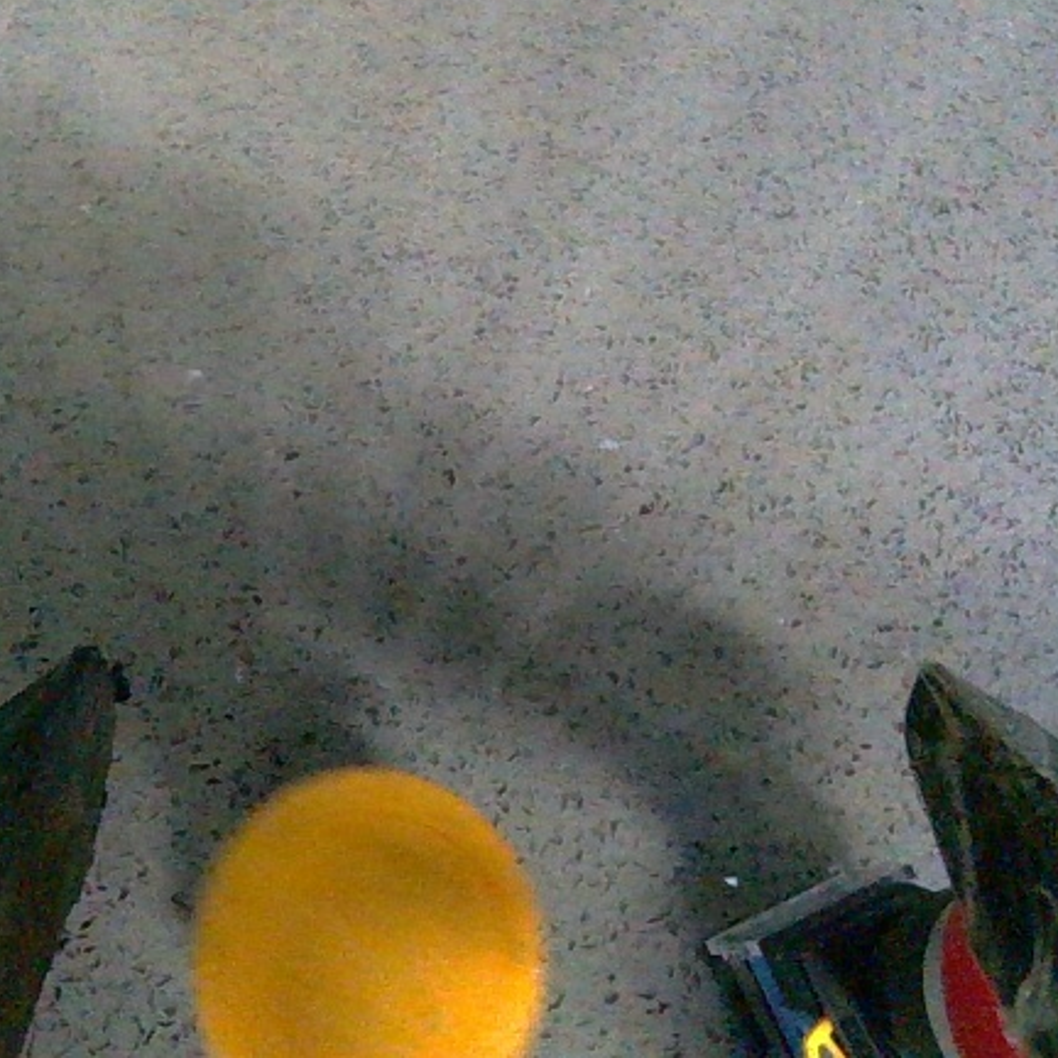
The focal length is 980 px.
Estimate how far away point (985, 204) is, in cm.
27.1
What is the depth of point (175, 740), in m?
0.179
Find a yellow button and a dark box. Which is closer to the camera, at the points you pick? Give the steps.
Yellow button: pixel (368, 912), depth ~ 10.1 cm
Dark box: pixel (846, 973), depth ~ 14.0 cm
Depths: 10.1 < 14.0
Closer: yellow button
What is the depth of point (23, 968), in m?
0.083
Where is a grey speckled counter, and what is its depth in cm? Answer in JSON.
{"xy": [611, 175], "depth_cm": 26.1}
